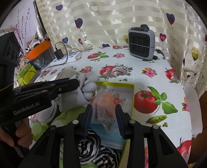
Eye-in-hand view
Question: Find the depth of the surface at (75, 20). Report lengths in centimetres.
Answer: 32.1 centimetres

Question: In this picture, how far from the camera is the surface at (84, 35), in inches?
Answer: 15.9 inches

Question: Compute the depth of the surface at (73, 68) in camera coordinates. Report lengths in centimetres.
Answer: 36.2 centimetres

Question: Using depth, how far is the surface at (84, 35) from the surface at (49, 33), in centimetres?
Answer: 32.7 centimetres

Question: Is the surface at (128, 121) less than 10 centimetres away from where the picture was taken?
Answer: Yes

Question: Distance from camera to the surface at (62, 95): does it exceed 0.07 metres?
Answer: Yes

